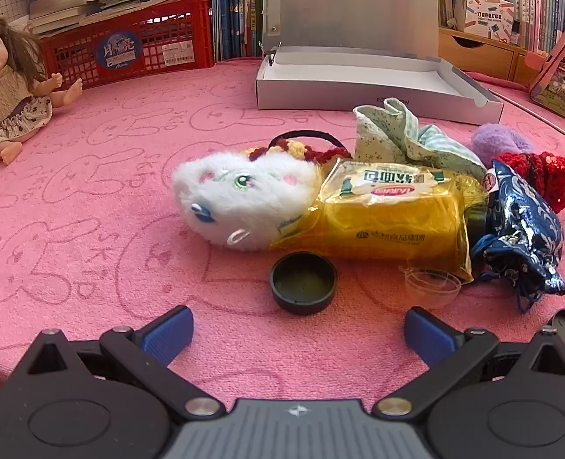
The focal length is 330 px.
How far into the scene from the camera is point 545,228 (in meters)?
0.145

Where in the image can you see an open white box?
[369,77]

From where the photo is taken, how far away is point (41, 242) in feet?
0.658

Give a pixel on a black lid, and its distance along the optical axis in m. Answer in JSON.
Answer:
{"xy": [303, 282], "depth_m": 0.163}

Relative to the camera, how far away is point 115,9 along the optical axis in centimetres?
38.6

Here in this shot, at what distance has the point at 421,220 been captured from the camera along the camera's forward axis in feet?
0.465

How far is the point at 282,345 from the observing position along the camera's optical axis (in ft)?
0.477

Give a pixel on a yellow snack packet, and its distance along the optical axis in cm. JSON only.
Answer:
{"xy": [392, 217], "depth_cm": 14.6}

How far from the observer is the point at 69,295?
0.543 feet

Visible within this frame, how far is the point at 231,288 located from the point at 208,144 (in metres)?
0.167

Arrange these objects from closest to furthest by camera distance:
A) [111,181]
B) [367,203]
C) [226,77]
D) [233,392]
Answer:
1. [233,392]
2. [367,203]
3. [111,181]
4. [226,77]

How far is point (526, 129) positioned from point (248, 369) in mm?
455

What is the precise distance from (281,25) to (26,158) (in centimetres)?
45.3

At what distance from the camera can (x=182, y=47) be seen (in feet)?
1.677

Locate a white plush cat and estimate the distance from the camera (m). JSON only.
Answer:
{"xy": [238, 197], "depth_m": 0.165}

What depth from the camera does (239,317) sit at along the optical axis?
157mm

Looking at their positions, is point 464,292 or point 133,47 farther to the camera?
point 133,47

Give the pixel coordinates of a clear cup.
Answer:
(433, 286)

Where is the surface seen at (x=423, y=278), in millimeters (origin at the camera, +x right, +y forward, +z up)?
(77, 165, -27)

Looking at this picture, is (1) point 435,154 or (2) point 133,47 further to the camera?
(2) point 133,47

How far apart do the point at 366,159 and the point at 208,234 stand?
4.46 inches

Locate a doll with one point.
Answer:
[4, 104]

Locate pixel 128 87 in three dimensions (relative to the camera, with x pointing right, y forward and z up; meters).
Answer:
(-0.272, 0.487, 0.249)
